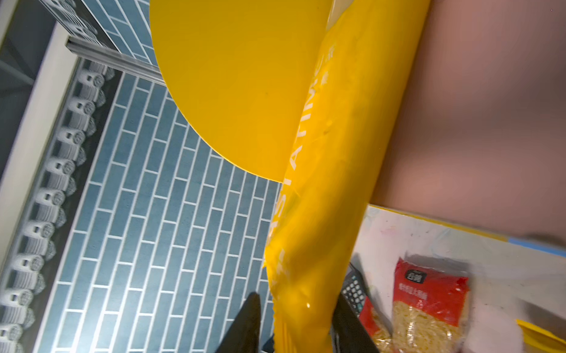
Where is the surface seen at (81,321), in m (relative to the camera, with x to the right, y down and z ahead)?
(-0.528, 0.356, 0.553)

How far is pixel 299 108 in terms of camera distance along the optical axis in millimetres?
155

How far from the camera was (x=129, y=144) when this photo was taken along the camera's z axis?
0.615 metres

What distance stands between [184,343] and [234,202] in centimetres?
41.6

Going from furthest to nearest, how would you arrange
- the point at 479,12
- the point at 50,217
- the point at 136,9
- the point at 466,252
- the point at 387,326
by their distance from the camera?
the point at 50,217
the point at 387,326
the point at 136,9
the point at 466,252
the point at 479,12

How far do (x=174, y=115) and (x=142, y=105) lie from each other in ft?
0.281

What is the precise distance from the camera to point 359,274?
2.065 ft

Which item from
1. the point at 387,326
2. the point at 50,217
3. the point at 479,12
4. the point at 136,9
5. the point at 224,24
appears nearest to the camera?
the point at 479,12

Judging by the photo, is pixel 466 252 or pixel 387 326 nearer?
pixel 466 252

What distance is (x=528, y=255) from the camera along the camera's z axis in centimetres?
30.5

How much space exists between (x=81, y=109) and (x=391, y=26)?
788 millimetres

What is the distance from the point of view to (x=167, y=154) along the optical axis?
0.641 meters

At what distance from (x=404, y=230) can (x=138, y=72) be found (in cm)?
84.8

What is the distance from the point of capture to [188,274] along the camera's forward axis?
0.633 metres

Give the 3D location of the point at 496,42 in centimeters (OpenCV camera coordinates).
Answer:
(6.3, -3.7, 5.9)

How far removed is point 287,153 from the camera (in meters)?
0.156

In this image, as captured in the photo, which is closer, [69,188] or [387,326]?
[387,326]

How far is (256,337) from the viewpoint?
0.067 m

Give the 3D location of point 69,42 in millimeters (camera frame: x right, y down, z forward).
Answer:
(-553, -327, 574)

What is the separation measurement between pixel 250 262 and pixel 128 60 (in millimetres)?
666

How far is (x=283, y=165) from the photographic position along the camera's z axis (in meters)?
0.157

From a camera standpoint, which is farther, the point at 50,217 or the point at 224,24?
the point at 50,217

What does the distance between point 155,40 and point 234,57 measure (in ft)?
0.157
